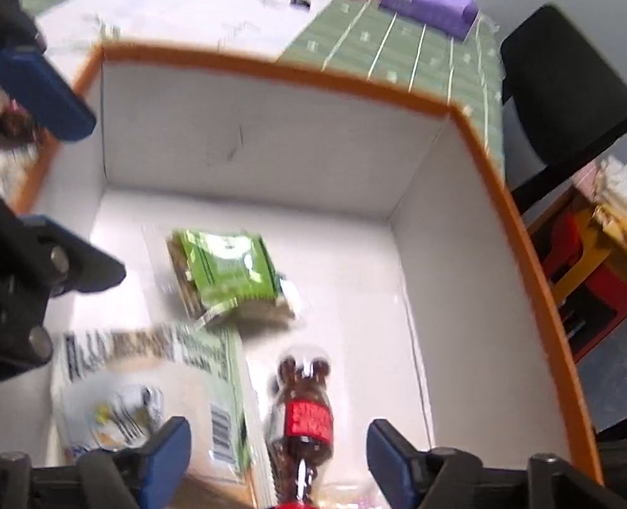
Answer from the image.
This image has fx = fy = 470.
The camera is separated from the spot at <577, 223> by 87.0 centimetres.
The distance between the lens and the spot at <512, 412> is 18.6 centimetres.
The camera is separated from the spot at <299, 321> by 27.3 centimetres.
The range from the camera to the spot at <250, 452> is 18.6 centimetres.
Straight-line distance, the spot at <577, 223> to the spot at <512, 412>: 83.6 centimetres.
